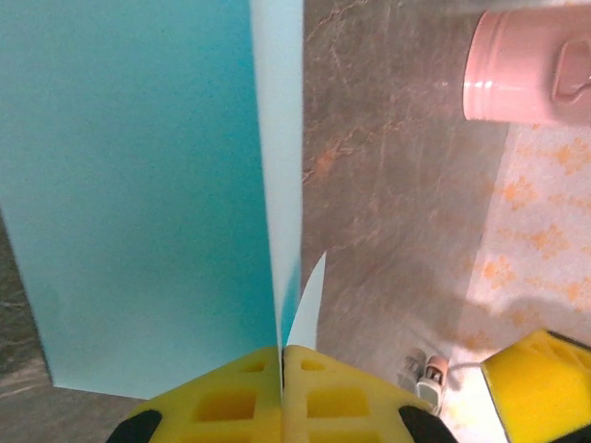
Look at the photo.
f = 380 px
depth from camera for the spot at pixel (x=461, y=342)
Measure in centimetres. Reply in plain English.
That's 70.3 centimeters.
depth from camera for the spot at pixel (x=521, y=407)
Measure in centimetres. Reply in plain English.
That's 15.9 centimeters.
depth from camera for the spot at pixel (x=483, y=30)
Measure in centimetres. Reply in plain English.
That's 30.8 centimeters.
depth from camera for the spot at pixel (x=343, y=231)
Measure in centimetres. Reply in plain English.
That's 19.4 centimeters.
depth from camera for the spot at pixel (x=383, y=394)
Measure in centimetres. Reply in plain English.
That's 6.7 centimeters.
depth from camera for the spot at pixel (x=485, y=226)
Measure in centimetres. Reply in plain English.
That's 67.1 centimeters.
